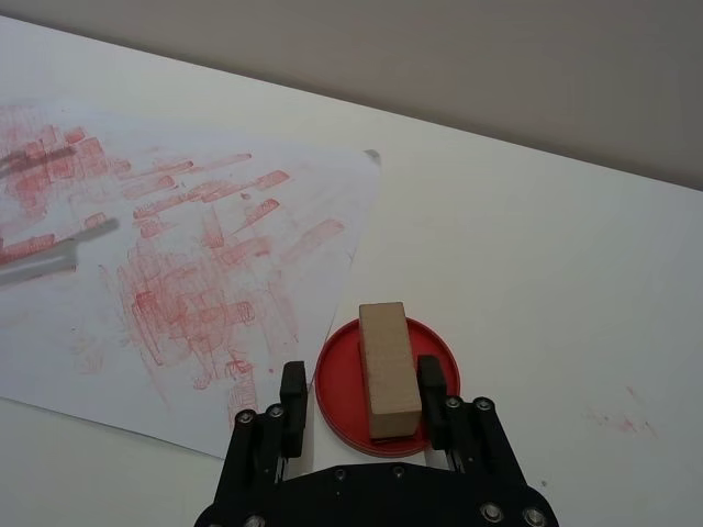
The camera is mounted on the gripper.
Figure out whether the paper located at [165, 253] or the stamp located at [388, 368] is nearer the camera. stamp
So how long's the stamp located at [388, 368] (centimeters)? 5.2
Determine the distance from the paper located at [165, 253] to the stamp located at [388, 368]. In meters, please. 0.152
